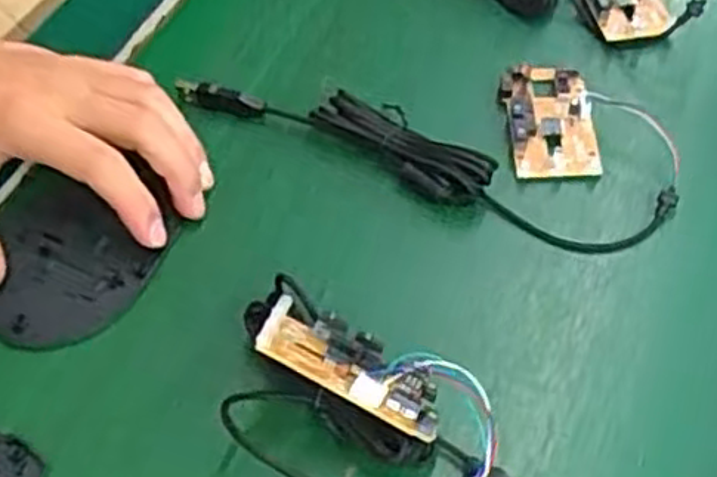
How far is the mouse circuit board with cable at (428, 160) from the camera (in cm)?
48.4
